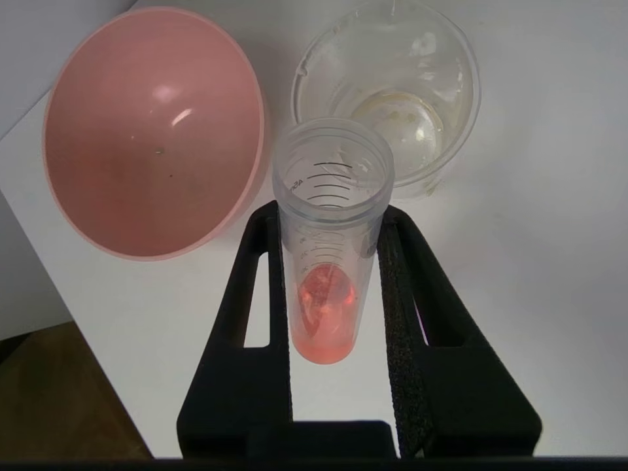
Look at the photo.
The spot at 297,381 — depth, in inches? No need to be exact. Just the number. 12
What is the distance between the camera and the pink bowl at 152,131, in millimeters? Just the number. 308
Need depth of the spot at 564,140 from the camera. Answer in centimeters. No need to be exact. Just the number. 26
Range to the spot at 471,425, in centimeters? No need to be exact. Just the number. 7
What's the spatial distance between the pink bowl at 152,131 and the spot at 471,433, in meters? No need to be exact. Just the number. 0.30
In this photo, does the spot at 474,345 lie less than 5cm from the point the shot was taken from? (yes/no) no
